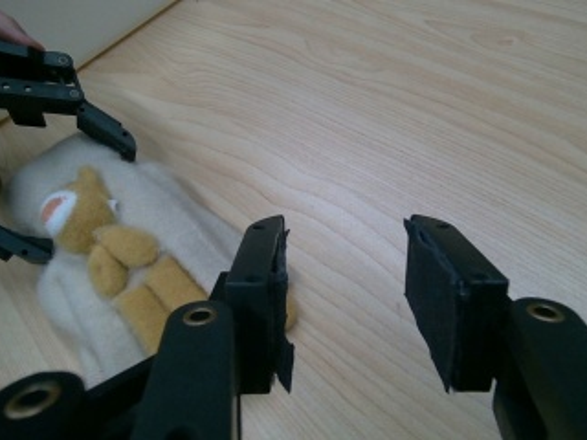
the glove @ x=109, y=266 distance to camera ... 7.5 in
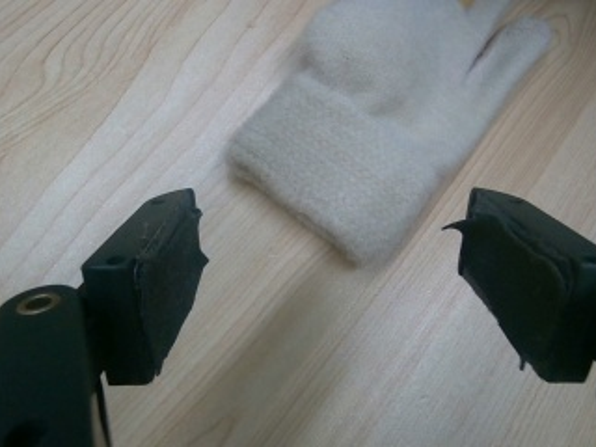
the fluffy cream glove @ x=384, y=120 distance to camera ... 6.9 in
